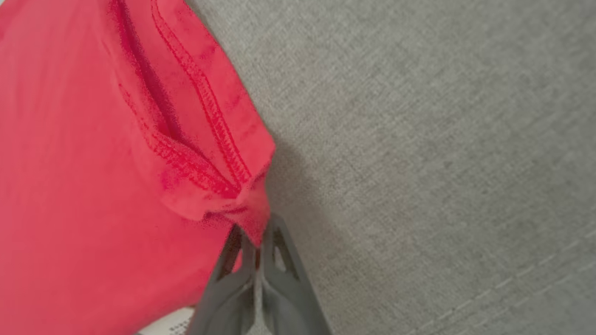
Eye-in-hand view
Prompt: Tell me the distance from the camera to pixel (x=396, y=145). Report lengths in metres.
Response: 0.111

Prompt: depth check: pixel (x=564, y=201) vs pixel (x=177, y=204), which is farther
Response: pixel (x=177, y=204)

Prompt: Identify whichever of pixel (x=84, y=193) and pixel (x=185, y=254) lies farther from the camera.
Response: pixel (x=84, y=193)

Prompt: What distance separates pixel (x=532, y=14) from the camera in metres?
Response: 0.102

Prompt: What is the depth value of pixel (x=488, y=6) in metres?
Response: 0.107

Prompt: How far does pixel (x=488, y=6) sit from pixel (x=84, y=193) in metres?
Response: 0.179

